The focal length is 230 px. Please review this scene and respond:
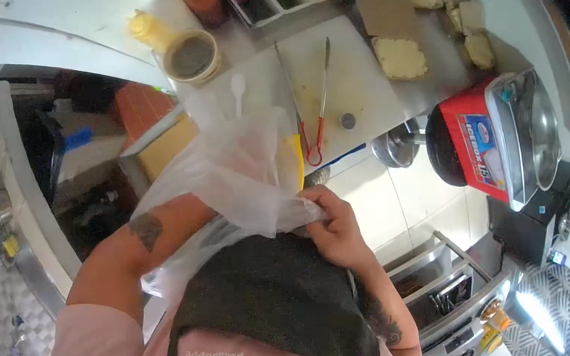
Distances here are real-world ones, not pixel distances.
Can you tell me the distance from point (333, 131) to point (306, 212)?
270 millimetres

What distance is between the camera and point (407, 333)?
0.911 feet

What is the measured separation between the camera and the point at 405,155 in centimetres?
124.3

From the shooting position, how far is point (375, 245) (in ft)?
4.50

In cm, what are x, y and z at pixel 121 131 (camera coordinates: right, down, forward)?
(-82.5, -26.8, 95.2)

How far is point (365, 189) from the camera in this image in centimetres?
135.2

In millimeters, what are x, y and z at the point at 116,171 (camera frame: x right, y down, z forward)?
(-910, -63, 1012)

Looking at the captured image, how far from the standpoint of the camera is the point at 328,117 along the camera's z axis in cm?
49.3

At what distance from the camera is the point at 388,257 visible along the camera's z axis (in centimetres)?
140.7

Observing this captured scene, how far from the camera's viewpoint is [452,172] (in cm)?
72.2

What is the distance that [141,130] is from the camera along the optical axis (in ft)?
3.36

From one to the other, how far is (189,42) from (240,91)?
0.16 meters

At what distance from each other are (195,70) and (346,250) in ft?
1.41

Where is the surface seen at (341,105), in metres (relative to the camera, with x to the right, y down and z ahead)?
(0.127, -0.163, 0.488)

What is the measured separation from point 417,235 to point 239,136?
5.109 feet

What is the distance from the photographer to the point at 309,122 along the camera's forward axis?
0.50 metres
